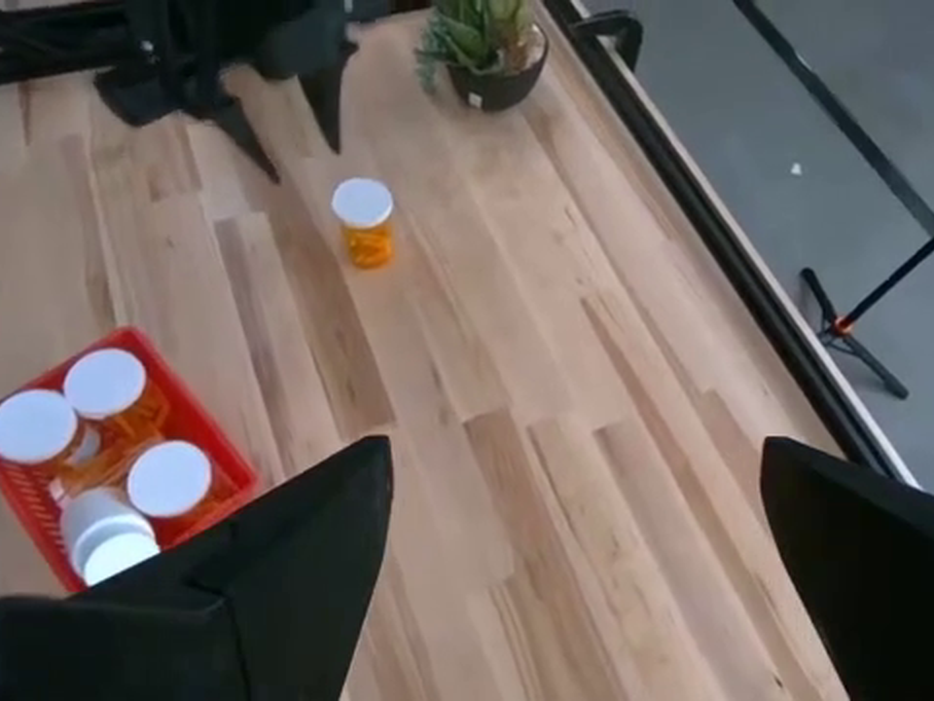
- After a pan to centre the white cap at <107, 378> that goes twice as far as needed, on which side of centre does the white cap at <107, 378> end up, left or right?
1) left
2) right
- 2
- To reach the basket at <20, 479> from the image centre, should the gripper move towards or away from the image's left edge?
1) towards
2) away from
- 1
